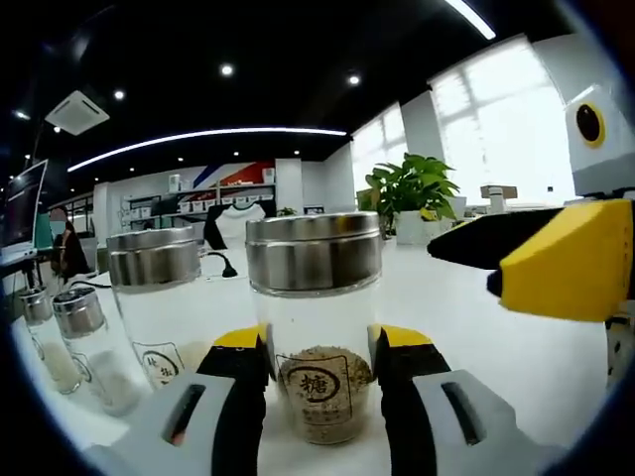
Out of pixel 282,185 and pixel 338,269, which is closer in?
pixel 338,269
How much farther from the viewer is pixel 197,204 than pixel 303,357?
approx. 432.2 centimetres
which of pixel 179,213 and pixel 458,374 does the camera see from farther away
pixel 179,213
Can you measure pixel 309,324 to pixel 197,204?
approx. 536.8 centimetres
